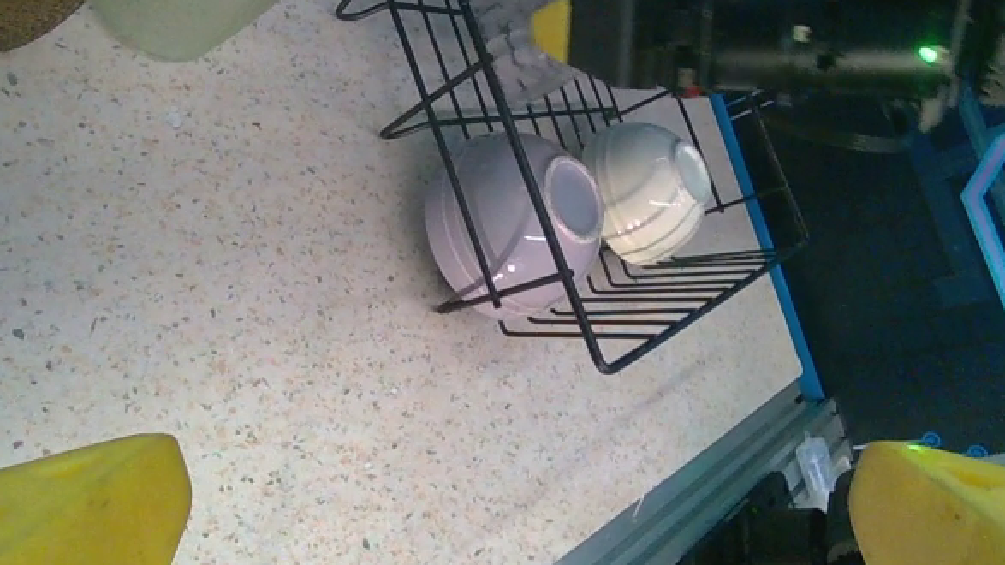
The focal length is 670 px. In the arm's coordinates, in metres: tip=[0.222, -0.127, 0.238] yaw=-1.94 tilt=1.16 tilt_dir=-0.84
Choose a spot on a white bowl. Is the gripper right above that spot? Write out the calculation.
White bowl: at (649, 172)
Where the gripper would land: (58, 533)
Error right in the image: about 0.287 m
Error up in the image: about 0.249 m
Image right, in the arm's axes = (cos(yaw), sin(yaw)) = (cos(-1.94), sin(-1.94)) = (-0.361, -0.933)
Image up, in the arm's axes = (-sin(yaw), cos(yaw)) = (0.933, -0.361)
Move = error right * image right + error up * image up = 0.287 * (-0.361, -0.933) + 0.249 * (0.933, -0.361) = (0.129, -0.358) m
Target = tip + move = (0.222, -0.127) + (0.129, -0.358) = (0.351, -0.485) m
Distance to move = sqrt(0.129^2 + (-0.358)^2) = 0.381 m
Lined up (within 0.02 m)? 0.381 >= 0.02, so no
